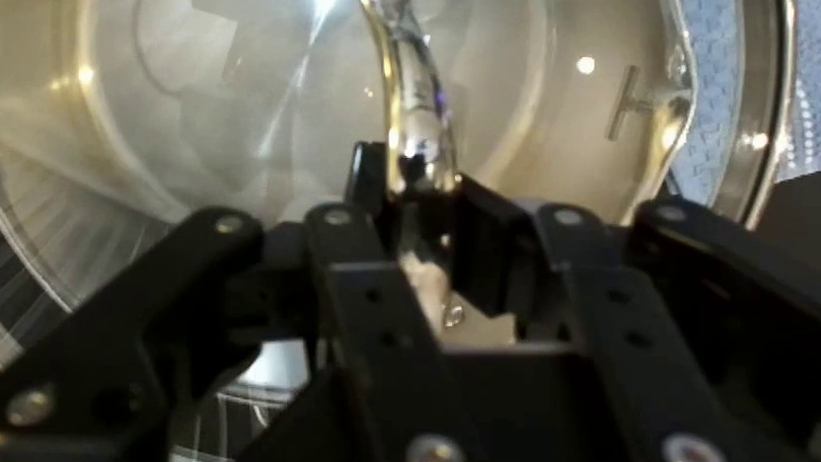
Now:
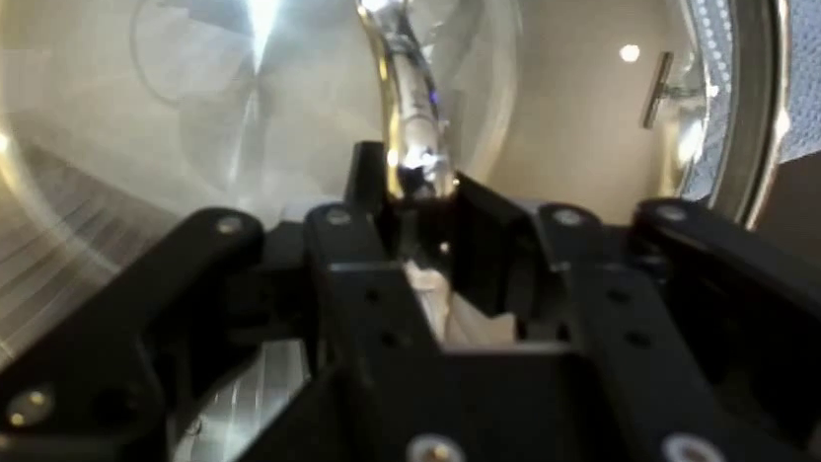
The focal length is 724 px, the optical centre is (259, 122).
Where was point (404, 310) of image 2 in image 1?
on the gripper
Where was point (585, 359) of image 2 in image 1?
on the gripper
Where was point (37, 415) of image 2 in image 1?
on the gripper
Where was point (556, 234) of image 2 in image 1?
on the gripper
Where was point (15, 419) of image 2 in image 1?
on the gripper
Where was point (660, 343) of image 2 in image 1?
on the gripper
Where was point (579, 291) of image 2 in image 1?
on the gripper
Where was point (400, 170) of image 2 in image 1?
moved
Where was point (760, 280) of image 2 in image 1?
on the gripper
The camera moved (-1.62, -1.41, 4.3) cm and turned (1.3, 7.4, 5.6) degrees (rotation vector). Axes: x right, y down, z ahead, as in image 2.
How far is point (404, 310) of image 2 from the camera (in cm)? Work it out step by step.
Match in image 1: it moves with the camera, so can't triangulate
Depth by eye ≈ 9.5 cm
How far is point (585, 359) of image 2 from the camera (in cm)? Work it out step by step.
Match in image 1: it moves with the camera, so can't triangulate
Depth by eye ≈ 8.7 cm
